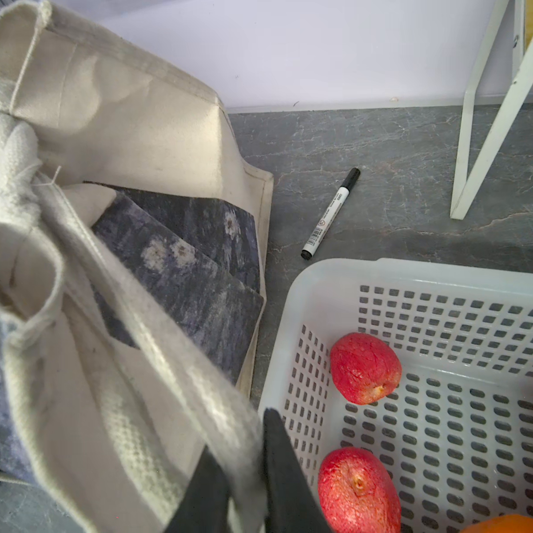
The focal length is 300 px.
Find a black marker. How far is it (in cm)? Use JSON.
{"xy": [309, 248], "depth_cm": 35.7}
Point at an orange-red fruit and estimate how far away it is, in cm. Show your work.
Position in the image: (365, 363)
Opposite edges: (334, 383), (392, 350)
Size in the image = sqrt((392 - 334)**2 + (383 - 350)**2) = 67 px
Actual size ~ 5.3 cm
Distance = focal length * actual size / size in the image = 300 * 5.3 / 67 = 23.7 cm
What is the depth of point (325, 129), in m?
0.463
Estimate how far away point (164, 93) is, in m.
0.227
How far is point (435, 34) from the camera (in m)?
0.385
